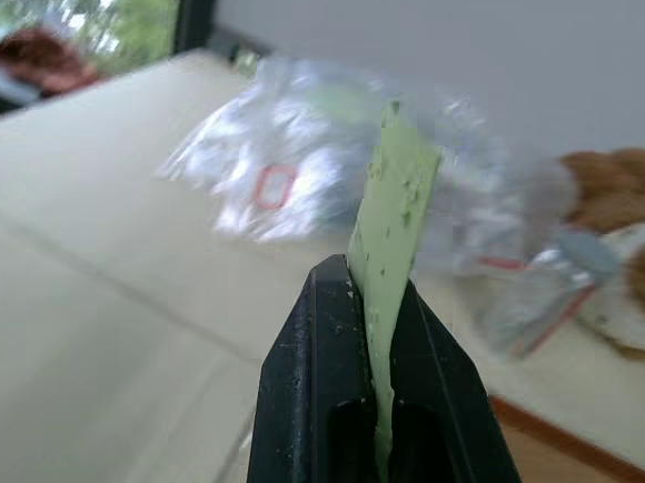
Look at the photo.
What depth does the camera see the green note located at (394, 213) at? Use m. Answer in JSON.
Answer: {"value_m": 0.069}
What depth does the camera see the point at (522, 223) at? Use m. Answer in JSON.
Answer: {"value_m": 0.400}
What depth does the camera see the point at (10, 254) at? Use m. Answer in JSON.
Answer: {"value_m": 0.291}
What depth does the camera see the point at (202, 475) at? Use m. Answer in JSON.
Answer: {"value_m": 0.224}
